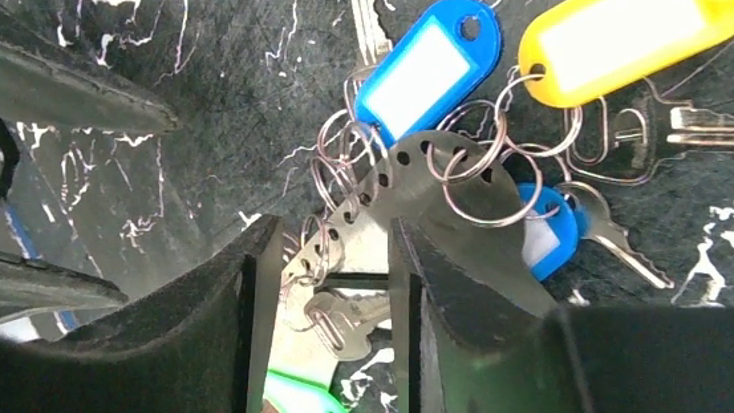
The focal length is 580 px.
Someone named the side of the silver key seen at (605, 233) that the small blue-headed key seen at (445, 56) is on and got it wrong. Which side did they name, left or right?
right
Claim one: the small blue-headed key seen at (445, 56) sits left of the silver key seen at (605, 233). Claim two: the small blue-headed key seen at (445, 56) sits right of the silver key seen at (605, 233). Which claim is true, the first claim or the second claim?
the first claim
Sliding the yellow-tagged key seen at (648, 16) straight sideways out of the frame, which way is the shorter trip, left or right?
right
